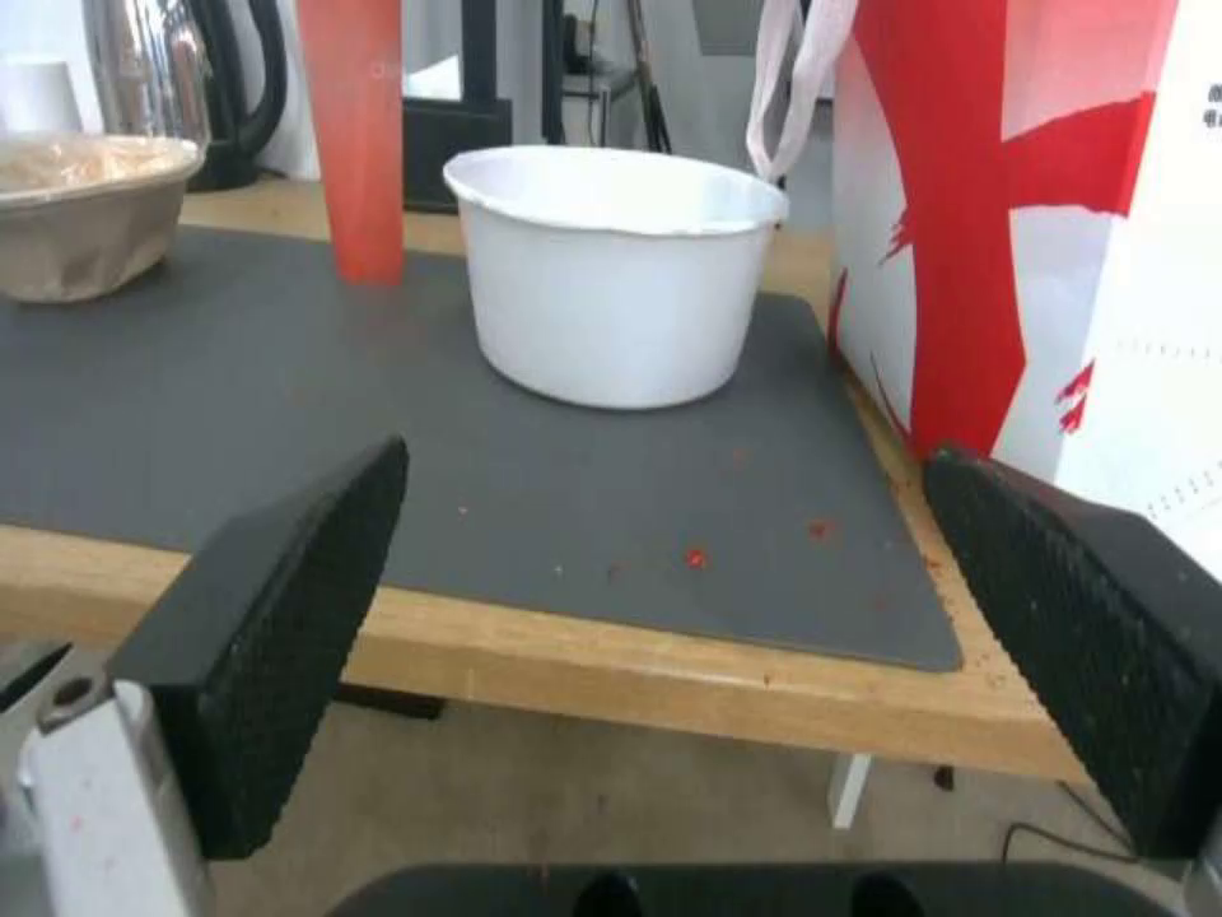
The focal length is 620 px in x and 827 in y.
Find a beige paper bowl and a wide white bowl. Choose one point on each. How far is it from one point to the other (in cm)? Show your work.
Beige paper bowl: pixel (91, 212), depth ≈ 42.1 cm
Wide white bowl: pixel (615, 271), depth ≈ 33.2 cm
Difference in the image plane ≈ 36.6 cm
Depth difference = 42.1 - 33.2 = 8.9 cm
Distance = √(difference in the image plane² + depth difference²) = √(36.6² + 8.9²) = 37.7 cm
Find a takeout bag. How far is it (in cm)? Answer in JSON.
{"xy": [1058, 218], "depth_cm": 22.6}
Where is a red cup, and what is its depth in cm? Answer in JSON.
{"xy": [351, 129], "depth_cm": 47.7}
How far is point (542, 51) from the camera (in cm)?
135.4
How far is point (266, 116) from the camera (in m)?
0.77
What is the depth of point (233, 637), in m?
0.07
